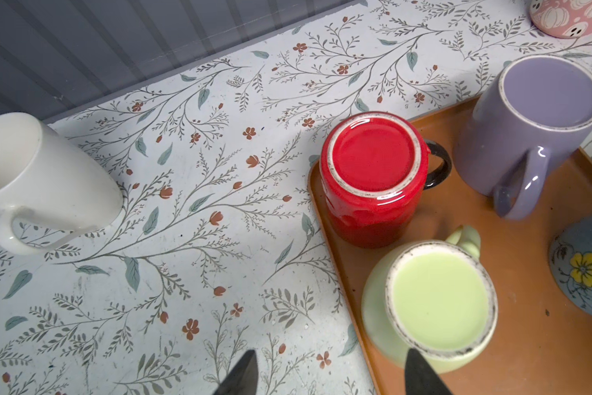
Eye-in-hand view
Q1. in this photo, which way does the white mug near (26, 169) have to slide to end up at the pale green mug near (438, 300): right or left?
A1. right

Q2. Is the red mug near (373, 158) positioned on the left of my jaws?
A2. no

Q3. In the camera view, which way is the purple mug near (547, 92) from the pale green mug near (438, 300): left or right?
A3. right

Q4. With respect to the camera, is the pale green mug near (438, 300) moved farther or closer when it's brought to the white mug near (26, 169)?
A4. farther

Q5. To increase the distance from the purple mug near (547, 92), which vertical direction in the image should the gripper take?
A5. down

Q6. In image coordinates, must the pale green mug near (438, 300) move up or down to reach the purple mug near (547, 92)?
A6. up

